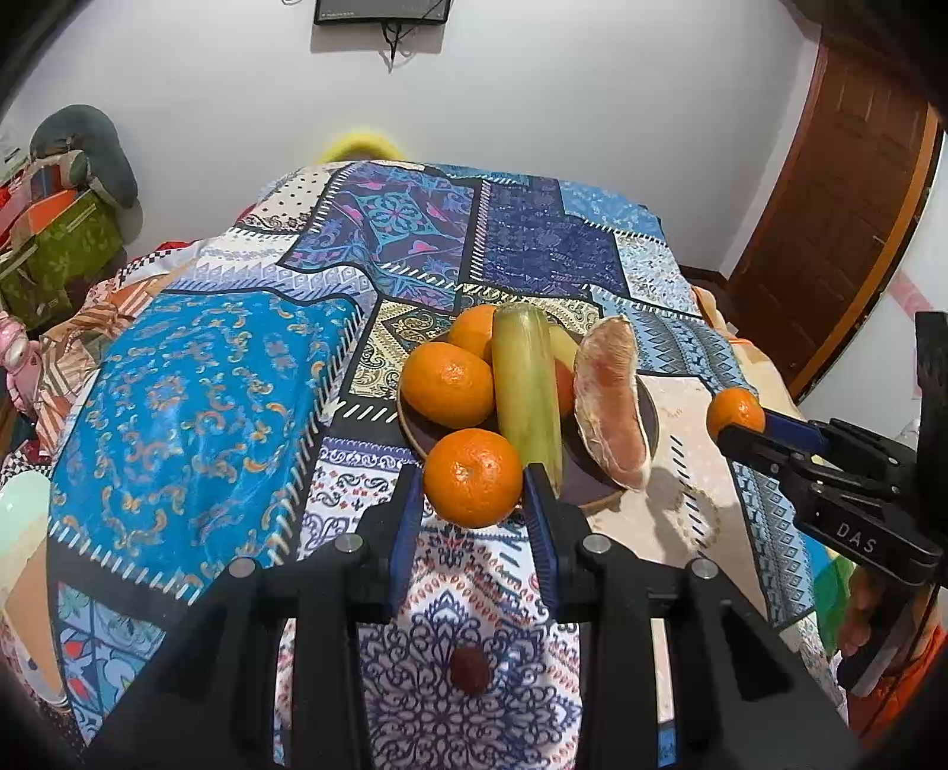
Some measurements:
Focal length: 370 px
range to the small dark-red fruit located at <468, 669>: 138 millimetres
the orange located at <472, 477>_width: 32 millimetres
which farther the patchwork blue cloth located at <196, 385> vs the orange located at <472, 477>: The patchwork blue cloth
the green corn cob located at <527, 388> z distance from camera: 198 millimetres
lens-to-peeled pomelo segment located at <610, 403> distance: 211 millimetres
